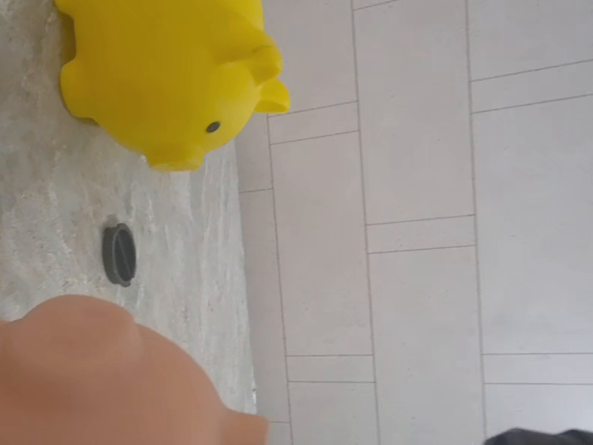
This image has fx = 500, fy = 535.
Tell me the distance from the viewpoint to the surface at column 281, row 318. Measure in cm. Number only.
79.4
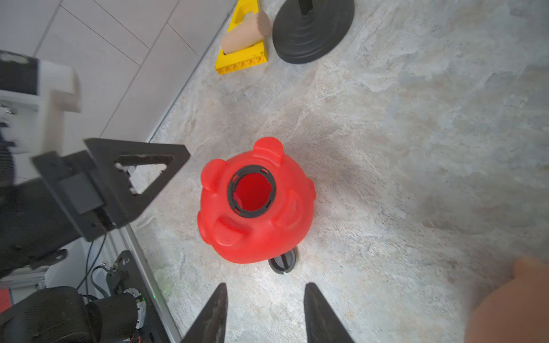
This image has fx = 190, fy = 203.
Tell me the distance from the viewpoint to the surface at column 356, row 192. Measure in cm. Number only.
21.7
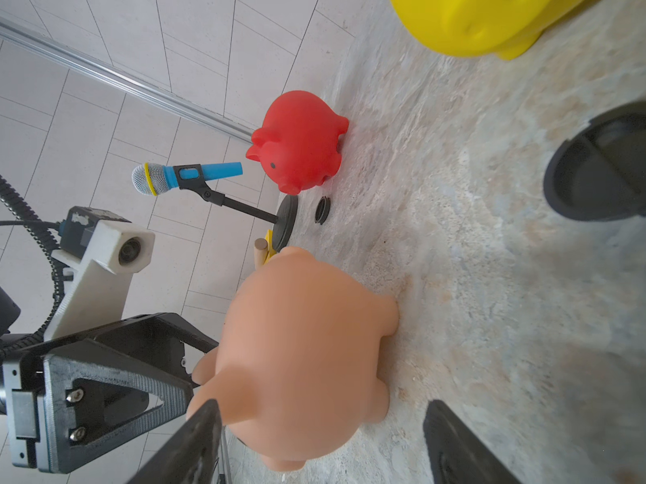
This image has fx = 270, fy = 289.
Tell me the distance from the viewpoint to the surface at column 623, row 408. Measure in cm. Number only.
7.8
